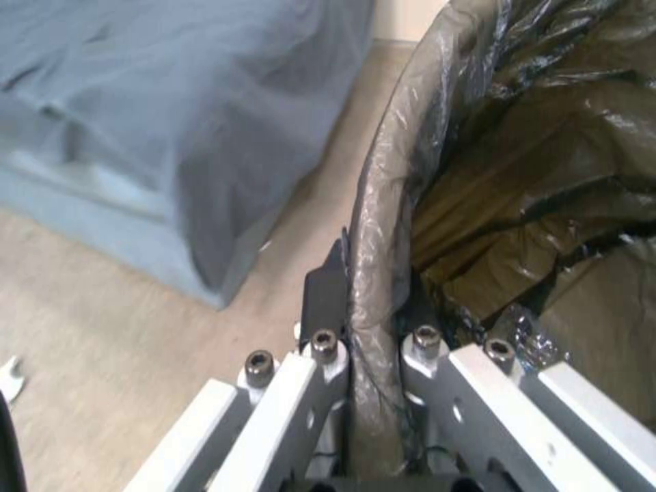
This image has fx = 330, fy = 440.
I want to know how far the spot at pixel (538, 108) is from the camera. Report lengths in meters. I'd estimate 0.172 meters.
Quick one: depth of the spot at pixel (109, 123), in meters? Maybe 0.372 meters.
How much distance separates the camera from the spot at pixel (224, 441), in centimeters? Its depth is about 8.3 centimeters.
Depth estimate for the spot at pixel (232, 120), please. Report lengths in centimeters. Its depth is about 41.4 centimeters.
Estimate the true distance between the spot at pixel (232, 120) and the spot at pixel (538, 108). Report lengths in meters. Best guess: 0.338 meters.
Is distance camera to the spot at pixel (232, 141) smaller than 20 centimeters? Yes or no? No.
